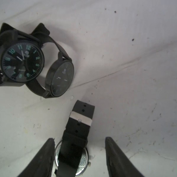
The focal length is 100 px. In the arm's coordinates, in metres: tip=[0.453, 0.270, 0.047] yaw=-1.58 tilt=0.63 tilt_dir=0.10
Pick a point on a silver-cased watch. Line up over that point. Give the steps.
Silver-cased watch: pixel (77, 125)
Spot straight below the gripper: (79, 143)
Error right in the image ≈ -0.001 m
Error up in the image ≈ 0.016 m
Image right, in the arm's axes = (cos(yaw), sin(yaw)) = (cos(-1.58), sin(-1.58)) = (-0.009, -1.000)
Image up, in the arm's axes = (-sin(yaw), cos(yaw)) = (1.000, -0.009)
Move = error right * image right + error up * image up = -0.001 * (-0.009, -1.000) + 0.016 * (1.000, -0.009) = (0.016, 0.001) m
New position = tip + move = (0.453, 0.270) + (0.016, 0.001) = (0.469, 0.271) m
Length of the move = sqrt(0.016^2 + 0.001^2) = 0.016 m
Lined up before the move (within 0.02 m)? 0.016 < 0.02, so yes
